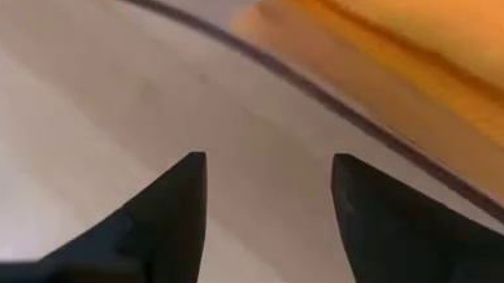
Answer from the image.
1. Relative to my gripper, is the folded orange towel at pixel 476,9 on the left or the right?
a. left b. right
b.
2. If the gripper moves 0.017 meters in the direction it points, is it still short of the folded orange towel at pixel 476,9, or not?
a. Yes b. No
a.
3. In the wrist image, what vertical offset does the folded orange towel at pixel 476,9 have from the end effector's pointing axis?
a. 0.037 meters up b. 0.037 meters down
a.
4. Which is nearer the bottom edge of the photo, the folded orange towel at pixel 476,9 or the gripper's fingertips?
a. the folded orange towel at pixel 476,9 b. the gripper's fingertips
b.
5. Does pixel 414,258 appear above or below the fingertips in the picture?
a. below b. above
a.
